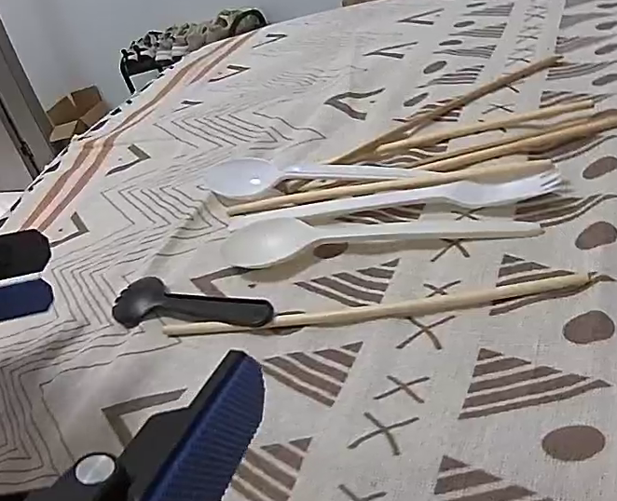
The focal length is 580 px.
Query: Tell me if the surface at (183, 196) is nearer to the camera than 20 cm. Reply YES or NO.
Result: NO.
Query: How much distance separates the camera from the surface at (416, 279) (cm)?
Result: The camera is 23.7 cm from the surface at (416, 279).
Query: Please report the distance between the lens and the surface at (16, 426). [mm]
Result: 264 mm or so.
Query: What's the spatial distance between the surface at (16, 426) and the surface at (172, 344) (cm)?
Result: Roughly 10.5 cm.
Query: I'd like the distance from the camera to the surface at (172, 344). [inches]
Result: It's 10.5 in away.
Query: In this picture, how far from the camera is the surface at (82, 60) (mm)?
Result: Estimated at 2552 mm.
